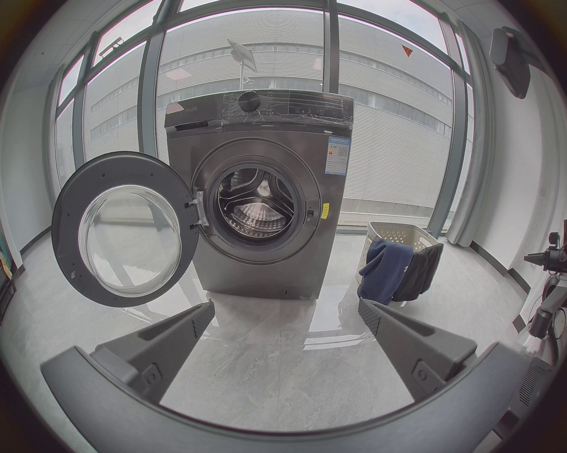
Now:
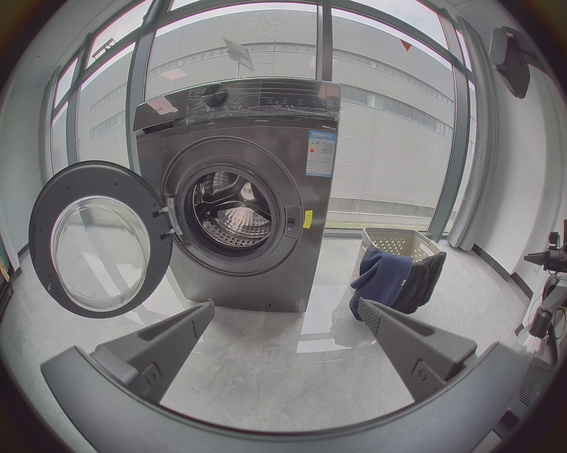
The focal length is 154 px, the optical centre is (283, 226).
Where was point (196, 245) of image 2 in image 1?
[221, 235]
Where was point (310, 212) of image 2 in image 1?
[327, 205]
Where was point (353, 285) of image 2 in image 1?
[360, 272]
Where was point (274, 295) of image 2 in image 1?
[290, 282]
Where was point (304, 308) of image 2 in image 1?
[316, 296]
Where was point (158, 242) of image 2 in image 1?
[188, 232]
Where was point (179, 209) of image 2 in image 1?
[208, 202]
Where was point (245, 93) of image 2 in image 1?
[275, 101]
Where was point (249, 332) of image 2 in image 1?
[267, 319]
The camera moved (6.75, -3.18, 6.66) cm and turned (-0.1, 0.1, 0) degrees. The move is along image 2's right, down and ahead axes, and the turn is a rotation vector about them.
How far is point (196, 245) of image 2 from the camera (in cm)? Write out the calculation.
Match in image 1: (221, 235)
Lens distortion: too large to triangulate
Depth by eye: about 48.8 cm
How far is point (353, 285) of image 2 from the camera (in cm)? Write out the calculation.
Match in image 1: (360, 272)
Lens distortion: too large to triangulate
Depth by eye: about 57.3 cm
